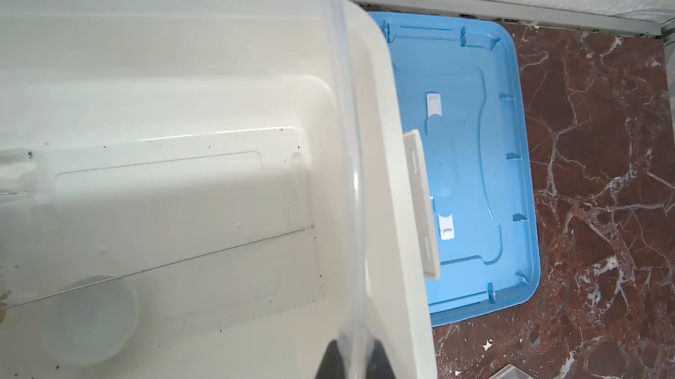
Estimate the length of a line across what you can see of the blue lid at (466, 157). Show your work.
Physical span ≈ 34.2 cm
Endpoints: (439, 16), (497, 309)
Span in the image = sqrt((497 - 439)^2 + (309 - 16)^2) = 299 px
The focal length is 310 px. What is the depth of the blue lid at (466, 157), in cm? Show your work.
Distance = focal length * physical span / span in the image = 310 * 34.2 / 299 = 35.5 cm
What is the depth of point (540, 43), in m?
0.445
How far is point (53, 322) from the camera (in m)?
0.247
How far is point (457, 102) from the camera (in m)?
0.391
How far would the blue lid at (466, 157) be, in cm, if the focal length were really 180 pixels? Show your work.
Distance = focal length * physical span / span in the image = 180 * 34.2 / 299 = 20.6 cm
